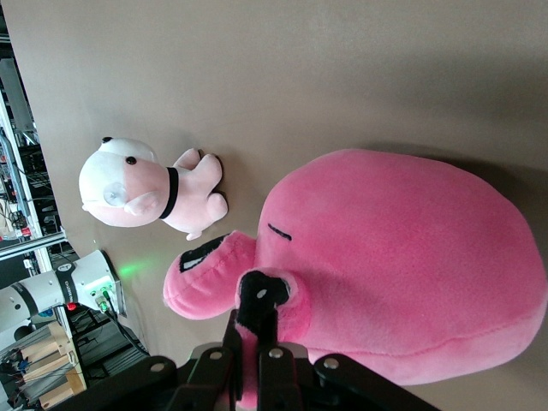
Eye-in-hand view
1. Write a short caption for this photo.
Gripper reaching toward plush toys
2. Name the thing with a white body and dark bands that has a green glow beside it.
A robot arm
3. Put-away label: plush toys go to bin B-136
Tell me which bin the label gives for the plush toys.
The label gives bin B-136 for the plush toys.
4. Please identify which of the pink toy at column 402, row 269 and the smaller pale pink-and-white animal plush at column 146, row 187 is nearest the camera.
Pretty sure it's the pink toy.
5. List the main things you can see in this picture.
Two plush toys, a black gripper, a white robot arm and a beige surface are in view.
